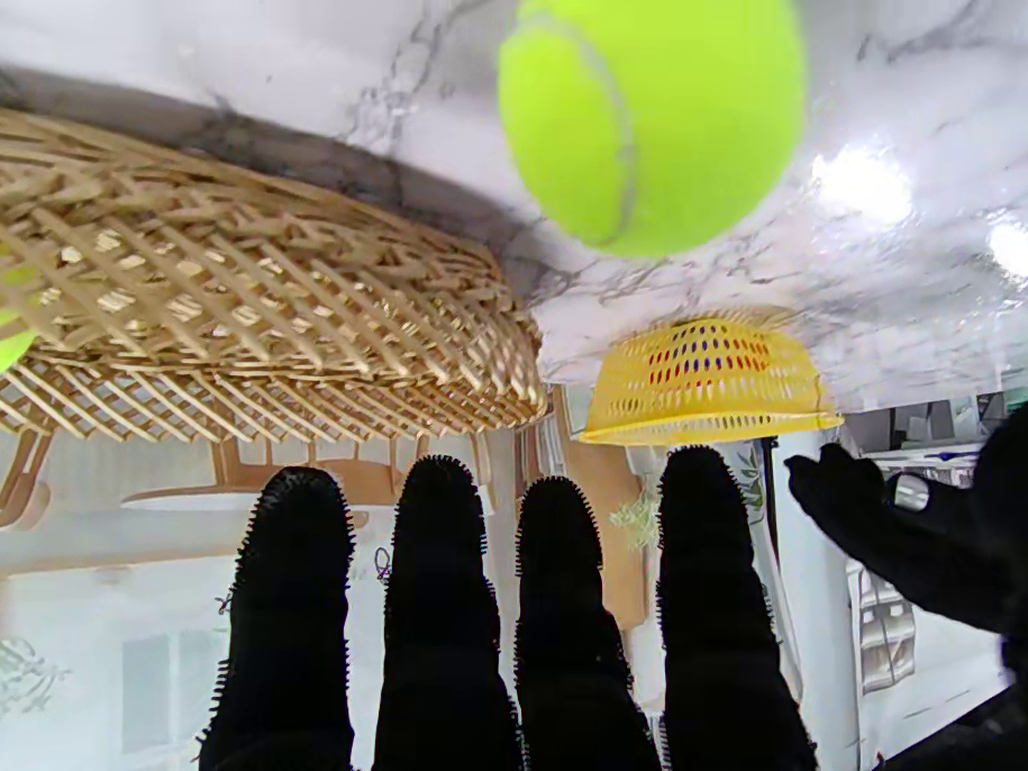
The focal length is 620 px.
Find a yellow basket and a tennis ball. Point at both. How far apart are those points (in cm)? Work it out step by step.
Yellow basket: pixel (709, 380), depth ≈ 37.8 cm
Tennis ball: pixel (654, 85), depth ≈ 11.1 cm
Offset across the image ≈ 7.7 cm
Depth offset = 37.8 − 11.1 = 26.7 cm
Distance = √(offset across the image² + depth offset²) = √(7.7² + 26.7²) = 27.8 cm
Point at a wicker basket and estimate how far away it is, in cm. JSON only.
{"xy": [244, 310], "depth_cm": 17.7}
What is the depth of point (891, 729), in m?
2.07
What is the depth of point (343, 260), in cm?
20.0
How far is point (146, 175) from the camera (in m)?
0.18
